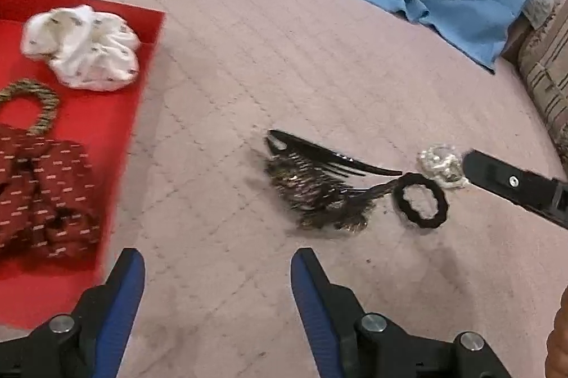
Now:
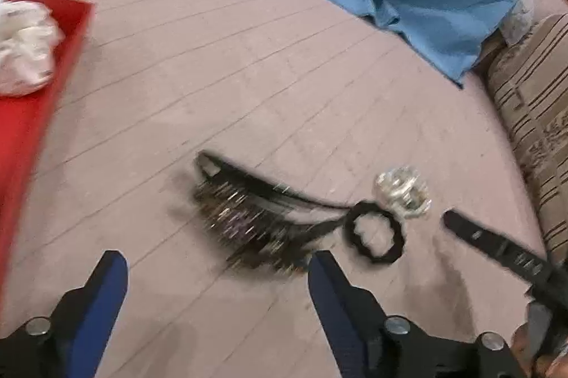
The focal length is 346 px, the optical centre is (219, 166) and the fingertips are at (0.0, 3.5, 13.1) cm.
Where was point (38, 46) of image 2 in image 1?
[122, 49]
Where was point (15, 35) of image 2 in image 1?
[102, 39]
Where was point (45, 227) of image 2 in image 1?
[141, 198]
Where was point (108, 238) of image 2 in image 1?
[196, 206]
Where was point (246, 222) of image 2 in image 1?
[312, 186]
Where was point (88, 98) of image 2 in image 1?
[166, 92]
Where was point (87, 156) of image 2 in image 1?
[171, 139]
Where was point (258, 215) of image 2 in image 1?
[322, 181]
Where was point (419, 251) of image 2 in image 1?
[462, 217]
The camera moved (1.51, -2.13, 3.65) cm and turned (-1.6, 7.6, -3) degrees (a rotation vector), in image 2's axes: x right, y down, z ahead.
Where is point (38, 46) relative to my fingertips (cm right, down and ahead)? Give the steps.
Same point in image 1: (122, 49)
Lens distortion: too large to triangulate
Depth ≈ 17.2 cm
Right of the camera ≈ -10.5 cm
Down from the camera ≈ -7.0 cm
Offset = (right, down, depth) - fingertips = (-10.5, -7.0, 17.2) - (0.0, 3.5, 13.1) = (-10.5, -10.5, 4.1) cm
Would the fingertips close on that exact spot? no
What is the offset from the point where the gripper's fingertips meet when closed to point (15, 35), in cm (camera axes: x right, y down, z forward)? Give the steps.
Same point in image 1: (102, 39)
Lens distortion: too large to triangulate
Depth ≈ 16.3 cm
Right of the camera ≈ -11.7 cm
Down from the camera ≈ -7.6 cm
Offset = (right, down, depth) - fingertips = (-11.7, -7.6, 16.3) - (0.0, 3.5, 13.1) = (-11.7, -11.1, 3.2) cm
Would the fingertips close on that exact spot? no
